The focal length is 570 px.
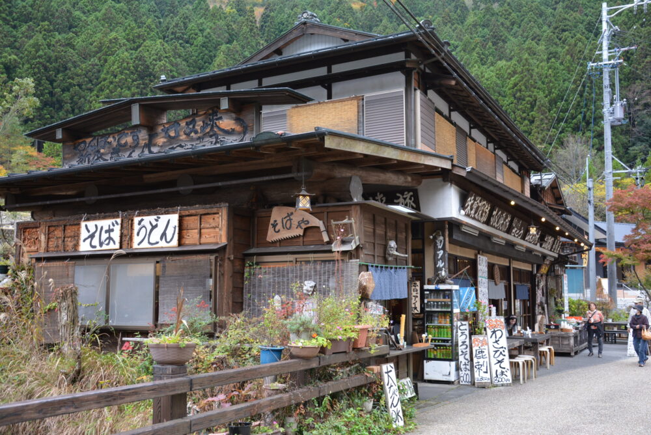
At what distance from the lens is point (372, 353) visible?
336 inches

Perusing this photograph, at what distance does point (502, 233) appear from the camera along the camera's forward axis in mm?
15961

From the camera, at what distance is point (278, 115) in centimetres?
1387

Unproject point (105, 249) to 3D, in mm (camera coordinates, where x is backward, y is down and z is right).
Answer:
(-11156, 618, -4314)

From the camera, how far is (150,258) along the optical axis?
10.8 metres

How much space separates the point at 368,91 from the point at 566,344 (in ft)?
38.1

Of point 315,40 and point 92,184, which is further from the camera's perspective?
point 315,40

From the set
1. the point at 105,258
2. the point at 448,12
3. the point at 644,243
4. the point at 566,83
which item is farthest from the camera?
the point at 448,12

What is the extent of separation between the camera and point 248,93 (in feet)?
33.3

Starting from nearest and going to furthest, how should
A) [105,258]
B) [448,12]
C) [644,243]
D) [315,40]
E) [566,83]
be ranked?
1. [105,258]
2. [315,40]
3. [644,243]
4. [566,83]
5. [448,12]

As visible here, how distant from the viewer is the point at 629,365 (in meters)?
15.8

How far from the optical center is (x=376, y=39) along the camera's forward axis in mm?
12070

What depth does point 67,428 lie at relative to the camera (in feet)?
21.9

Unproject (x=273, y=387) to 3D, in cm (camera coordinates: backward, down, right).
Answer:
(-688, 205, -63)

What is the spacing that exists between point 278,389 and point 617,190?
78.8 feet

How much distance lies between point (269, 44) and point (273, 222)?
7.18 m

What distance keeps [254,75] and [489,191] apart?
6.56 metres

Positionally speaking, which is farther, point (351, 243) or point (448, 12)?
point (448, 12)

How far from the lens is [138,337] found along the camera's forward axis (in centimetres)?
1038

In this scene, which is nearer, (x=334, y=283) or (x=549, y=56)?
(x=334, y=283)

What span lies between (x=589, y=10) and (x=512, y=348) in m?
52.3

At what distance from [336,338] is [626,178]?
1841 inches

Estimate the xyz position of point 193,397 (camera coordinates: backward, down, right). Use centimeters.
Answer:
(-742, 234, -172)
